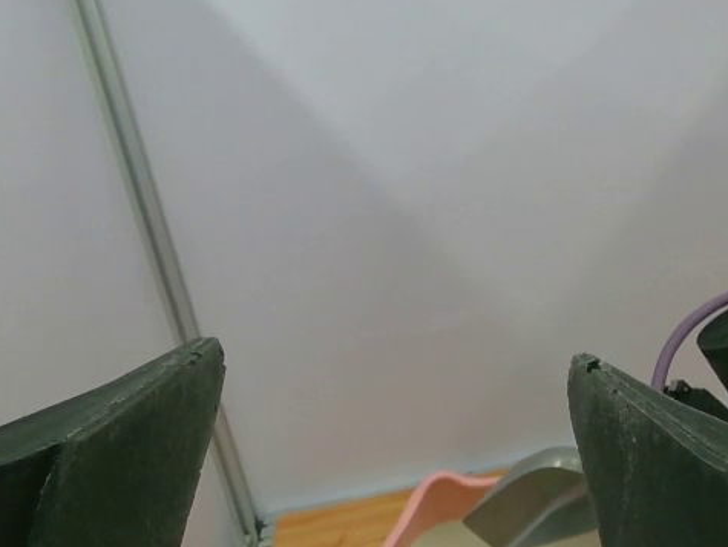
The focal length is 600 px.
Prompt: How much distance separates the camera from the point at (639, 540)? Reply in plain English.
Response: The range from the camera to the point at (639, 540) is 3.9 inches.

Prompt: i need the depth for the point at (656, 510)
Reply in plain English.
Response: In camera coordinates, the point at (656, 510) has a depth of 3.7 inches.

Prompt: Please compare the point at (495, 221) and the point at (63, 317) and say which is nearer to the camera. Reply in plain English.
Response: Out of the point at (495, 221) and the point at (63, 317), closest to the camera is the point at (63, 317).

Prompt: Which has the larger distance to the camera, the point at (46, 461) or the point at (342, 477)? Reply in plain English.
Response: Of the point at (46, 461) and the point at (342, 477), the more remote from the camera is the point at (342, 477).

